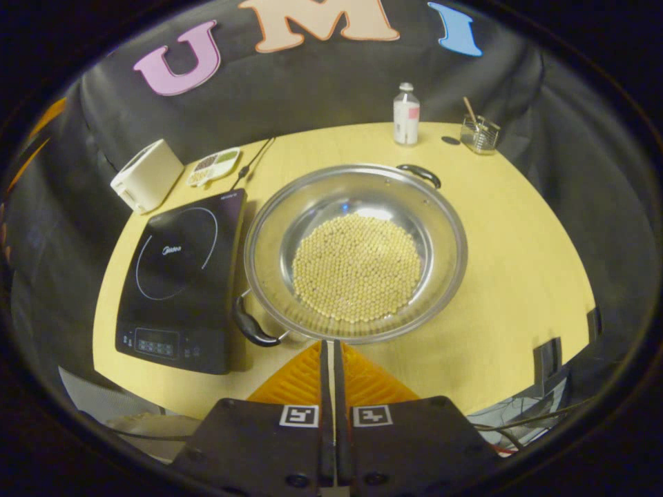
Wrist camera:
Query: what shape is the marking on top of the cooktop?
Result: A circular ring outline
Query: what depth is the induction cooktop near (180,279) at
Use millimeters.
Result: 270 mm
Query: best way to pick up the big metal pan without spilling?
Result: Lift level by both black handles
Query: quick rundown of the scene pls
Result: A light wood-look table stands in front of black fabric with colorful letters hung on it. A wide metal pan holding a layer of small pale yellow balls sits in the middle, with a black Midea cooktop and a white boxy appliance to the left. A clear bottle and a small container with a stick in it are at the back right.
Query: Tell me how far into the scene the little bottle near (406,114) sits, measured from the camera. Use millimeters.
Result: 390 mm
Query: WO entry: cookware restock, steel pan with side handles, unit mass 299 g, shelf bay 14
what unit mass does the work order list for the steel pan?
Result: The work order lists a unit mass of 299 g.
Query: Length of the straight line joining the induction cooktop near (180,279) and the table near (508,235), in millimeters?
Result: 543 mm
